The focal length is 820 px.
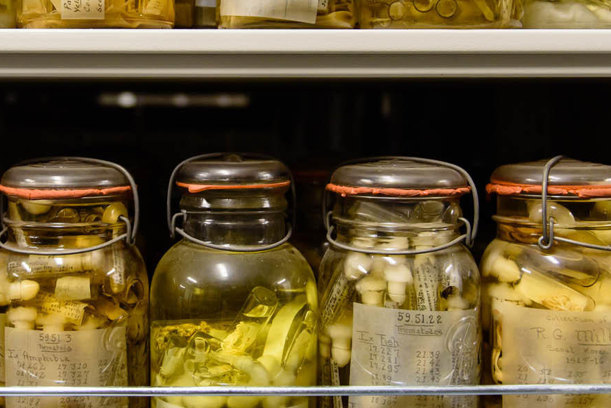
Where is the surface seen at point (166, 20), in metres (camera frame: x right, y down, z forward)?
(-0.12, -0.15, 0.67)

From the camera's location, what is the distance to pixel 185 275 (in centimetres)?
70

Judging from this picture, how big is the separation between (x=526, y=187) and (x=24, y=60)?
0.42m

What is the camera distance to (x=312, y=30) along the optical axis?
0.64 m

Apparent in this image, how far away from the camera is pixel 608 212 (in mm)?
740

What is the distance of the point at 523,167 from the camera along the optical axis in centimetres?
73

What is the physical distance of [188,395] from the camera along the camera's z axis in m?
0.67

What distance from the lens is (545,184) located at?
0.71m

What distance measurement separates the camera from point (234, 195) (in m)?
0.70

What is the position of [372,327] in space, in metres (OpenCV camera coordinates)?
(0.05, 0.10, 0.69)

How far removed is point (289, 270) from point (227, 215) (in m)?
0.07

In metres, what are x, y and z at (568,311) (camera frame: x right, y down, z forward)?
(0.20, 0.08, 0.71)

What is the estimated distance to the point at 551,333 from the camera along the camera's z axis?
71 cm

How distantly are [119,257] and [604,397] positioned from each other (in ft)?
1.33

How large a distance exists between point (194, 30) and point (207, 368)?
27 cm

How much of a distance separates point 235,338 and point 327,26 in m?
0.27

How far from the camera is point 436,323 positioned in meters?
0.70

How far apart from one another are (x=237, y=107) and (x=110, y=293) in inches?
17.6
